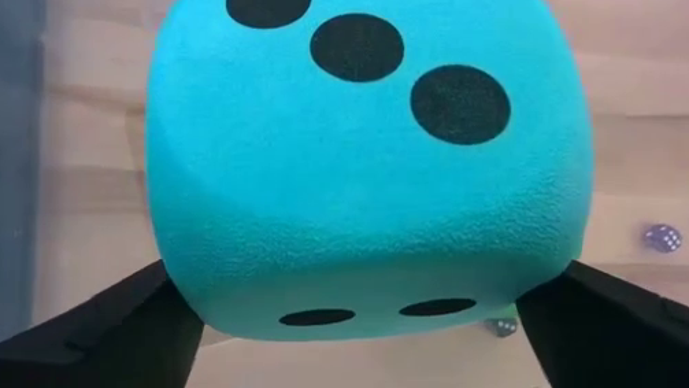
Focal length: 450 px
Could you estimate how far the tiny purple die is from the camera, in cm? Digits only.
27.9

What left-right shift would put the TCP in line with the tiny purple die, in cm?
right 20.5

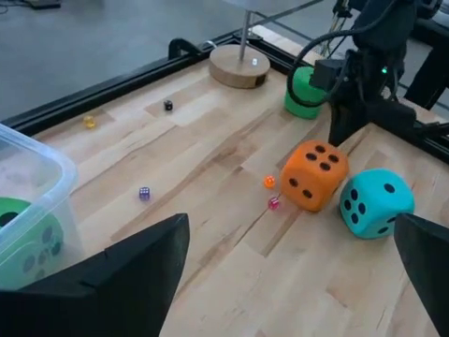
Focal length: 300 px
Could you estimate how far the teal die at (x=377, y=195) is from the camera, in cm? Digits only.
42.9

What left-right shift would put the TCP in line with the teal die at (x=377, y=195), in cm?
right 14.6

